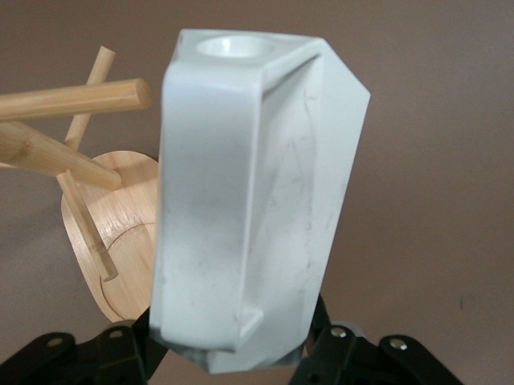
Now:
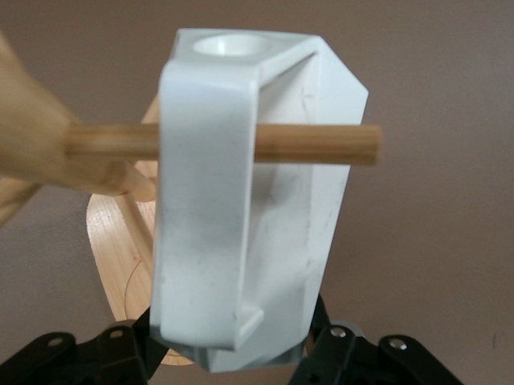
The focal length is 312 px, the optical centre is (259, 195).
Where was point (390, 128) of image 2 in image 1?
hidden
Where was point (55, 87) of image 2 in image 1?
hidden
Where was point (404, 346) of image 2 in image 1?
on the gripper
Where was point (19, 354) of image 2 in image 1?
on the gripper
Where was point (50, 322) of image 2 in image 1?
[39, 311]
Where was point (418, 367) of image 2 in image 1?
on the gripper
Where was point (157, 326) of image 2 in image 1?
on the gripper
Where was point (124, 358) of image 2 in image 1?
on the gripper
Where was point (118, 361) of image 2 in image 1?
on the gripper
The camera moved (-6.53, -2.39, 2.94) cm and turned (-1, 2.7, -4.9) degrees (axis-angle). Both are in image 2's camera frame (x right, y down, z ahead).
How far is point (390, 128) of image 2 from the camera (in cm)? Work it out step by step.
In image 1: hidden, so can't triangulate
Depth: about 40.9 cm
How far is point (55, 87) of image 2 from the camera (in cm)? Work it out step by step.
In image 1: hidden, so can't triangulate
Depth: about 31.9 cm
